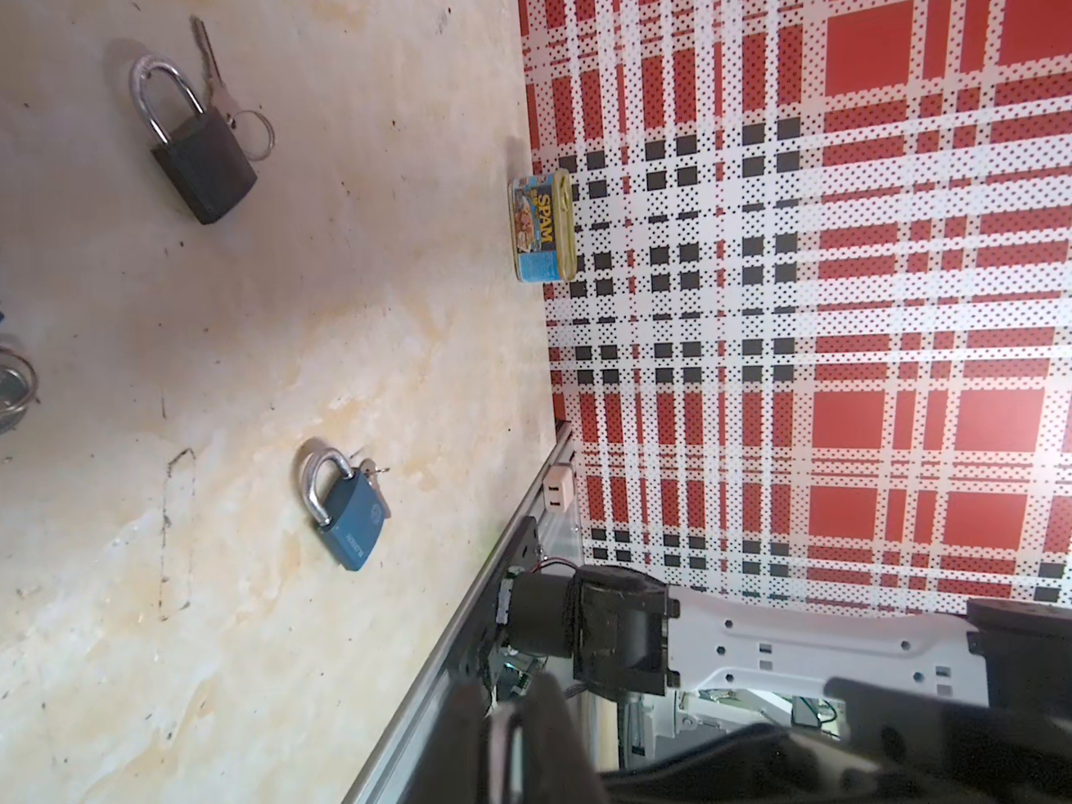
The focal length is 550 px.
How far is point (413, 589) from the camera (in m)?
0.364
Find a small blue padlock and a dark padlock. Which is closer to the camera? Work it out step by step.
Small blue padlock: pixel (350, 517), depth ≈ 27.9 cm
Dark padlock: pixel (203, 160), depth ≈ 20.3 cm
Compare the depths: 20.3 < 27.9
Answer: dark padlock
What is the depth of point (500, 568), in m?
0.488
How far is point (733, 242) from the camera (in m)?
0.629
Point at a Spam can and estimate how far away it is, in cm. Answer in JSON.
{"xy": [541, 194], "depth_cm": 52.5}
